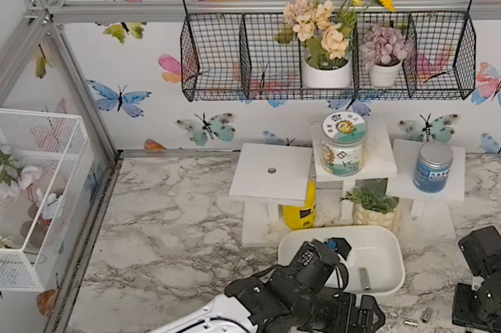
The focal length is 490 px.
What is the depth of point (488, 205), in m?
1.136
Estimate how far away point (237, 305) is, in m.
0.581
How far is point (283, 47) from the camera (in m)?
1.002
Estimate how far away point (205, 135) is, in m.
1.235
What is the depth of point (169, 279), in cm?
101.0
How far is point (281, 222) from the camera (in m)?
1.079
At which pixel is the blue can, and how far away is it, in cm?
(434, 159), 89.9 cm
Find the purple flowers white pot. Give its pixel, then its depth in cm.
(383, 49), 91.2 cm
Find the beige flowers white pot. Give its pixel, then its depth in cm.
(324, 62), 95.1 cm
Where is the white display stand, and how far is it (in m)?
(276, 186), 0.964 m
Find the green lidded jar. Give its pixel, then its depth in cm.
(343, 133), 83.1 cm
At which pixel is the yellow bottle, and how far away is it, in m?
(304, 217), 1.027 m
